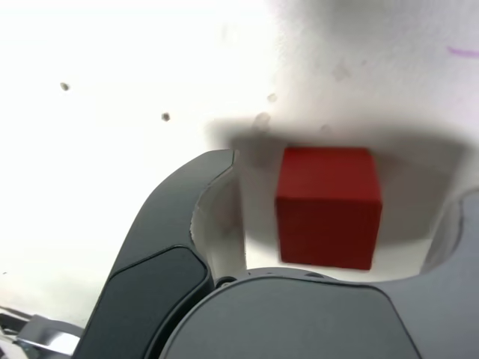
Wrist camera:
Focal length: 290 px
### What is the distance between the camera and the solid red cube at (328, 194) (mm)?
108 mm

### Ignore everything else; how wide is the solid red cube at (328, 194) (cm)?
3.8 cm

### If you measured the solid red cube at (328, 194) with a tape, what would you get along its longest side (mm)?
53 mm

